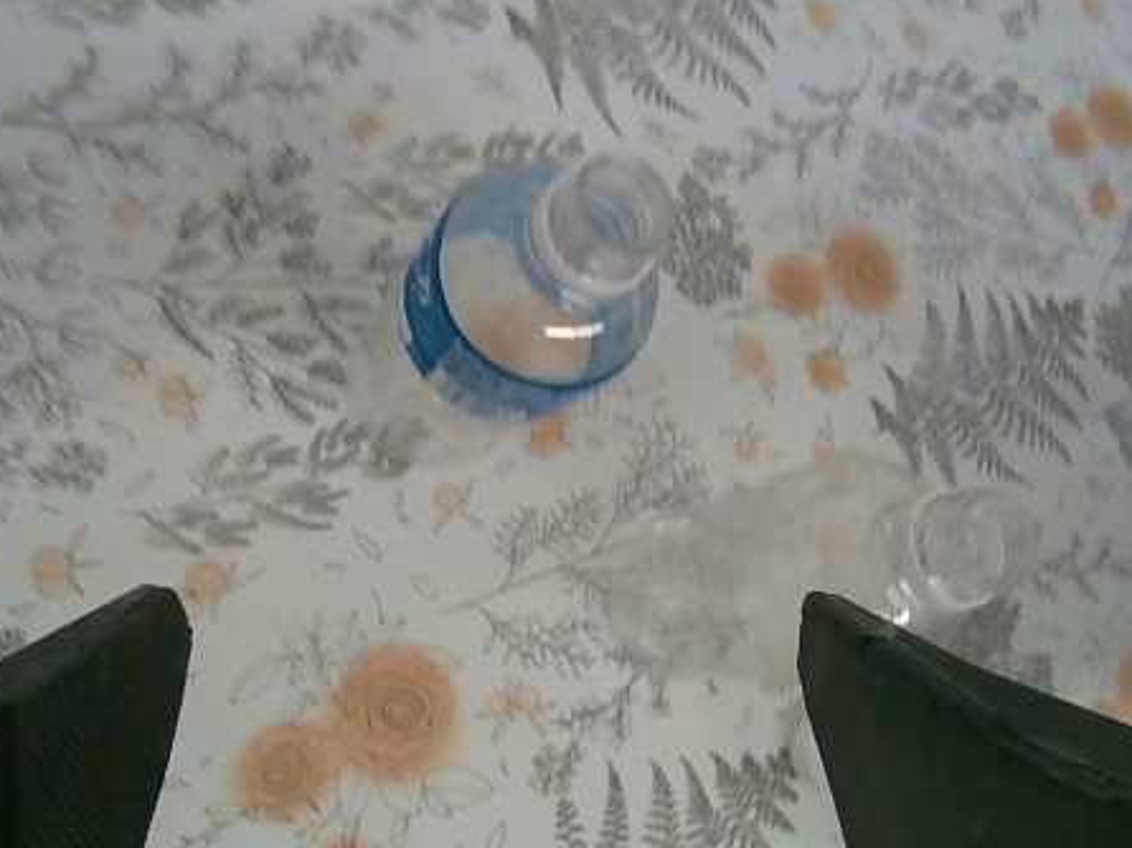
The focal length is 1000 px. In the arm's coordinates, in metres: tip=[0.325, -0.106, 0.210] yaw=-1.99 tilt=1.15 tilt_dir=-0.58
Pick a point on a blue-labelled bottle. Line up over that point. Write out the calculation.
Blue-labelled bottle: at (534, 295)
Going straight down, the gripper lands at: (296, 680)
Error right in the picture ~ 0.034 m
Error up in the picture ~ 0.086 m
Picture right, in the arm's axes = (cos(yaw), sin(yaw)) = (cos(-1.99), sin(-1.99)) = (-0.407, -0.913)
Picture up, in the arm's axes = (-sin(yaw), cos(yaw)) = (0.913, -0.407)
Move = error right * picture right + error up * picture up = 0.034 * (-0.407, -0.913) + 0.086 * (0.913, -0.407) = (0.065, -0.066) m
Goal = tip + move = (0.325, -0.106) + (0.065, -0.066) = (0.390, -0.172) m
Length of the move = sqrt(0.065**2 + (-0.066)**2) = 0.093 m
Lined up to begin with (within 0.02 m)? 0.093 >= 0.02, so no
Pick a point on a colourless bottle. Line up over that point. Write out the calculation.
Colourless bottle: at (947, 544)
Going straight down, the gripper lands at: (296, 680)
Error right in the picture ~ 0.137 m
Error up in the picture ~ 0.028 m
Picture right, in the arm's axes = (cos(yaw), sin(yaw)) = (cos(-1.99), sin(-1.99)) = (-0.407, -0.913)
Picture up, in the arm's axes = (-sin(yaw), cos(yaw)) = (0.913, -0.407)
Move = error right * picture right + error up * picture up = 0.137 * (-0.407, -0.913) + 0.028 * (0.913, -0.407) = (-0.030, -0.136) m
Goal = tip + move = (0.325, -0.106) + (-0.030, -0.136) = (0.295, -0.242) m
Length of the move = sqrt((-0.030)**2 + (-0.136)**2) = 0.139 m
Lined up to begin with (within 0.02 m)? 0.139 >= 0.02, so no
